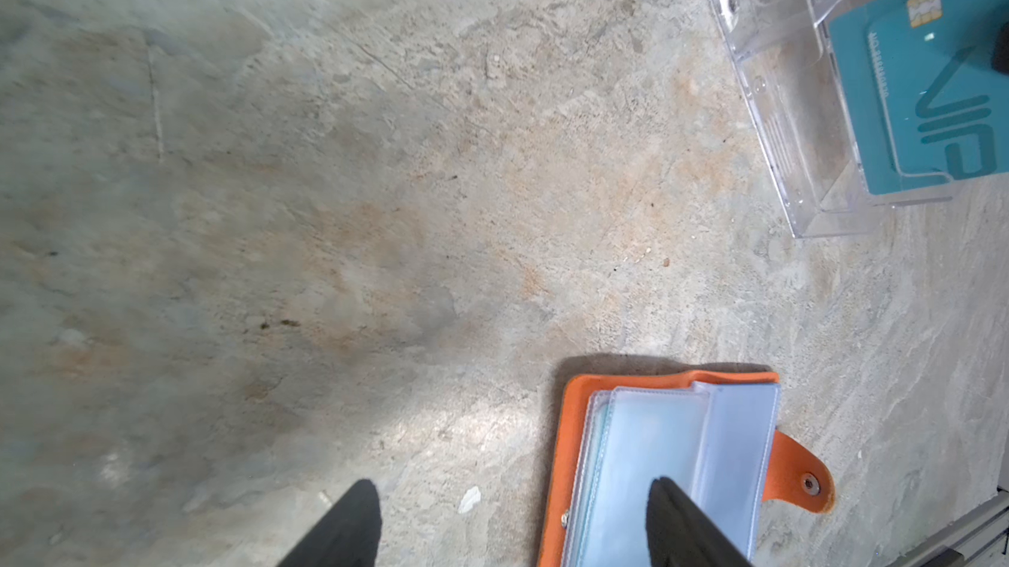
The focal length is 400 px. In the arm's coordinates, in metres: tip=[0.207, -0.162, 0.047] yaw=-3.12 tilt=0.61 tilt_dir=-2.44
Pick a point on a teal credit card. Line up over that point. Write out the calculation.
Teal credit card: pixel (941, 115)
Where the gripper would land: (444, 422)
Offset right in the image ≈ 0.204 m
Offset up in the image ≈ 0.104 m
Image right, in the arm's axes = (cos(yaw), sin(yaw)) = (cos(-3.12), sin(-3.12)) = (-1.000, -0.022)
Image up, in the arm's axes = (-sin(yaw), cos(yaw)) = (0.022, -1.000)
Move = offset right × image right + offset up × image up = 0.204 × (-1.000, -0.022) + 0.104 × (0.022, -1.000) = (-0.202, -0.108) m
Goal = tip + move = (0.207, -0.162) + (-0.202, -0.108) = (0.005, -0.270) m
Length of the move = √((-0.202)² + (-0.108)²) = 0.229 m
Lined up before moving (within 0.02 m)? 0.229 ≥ 0.02, so no
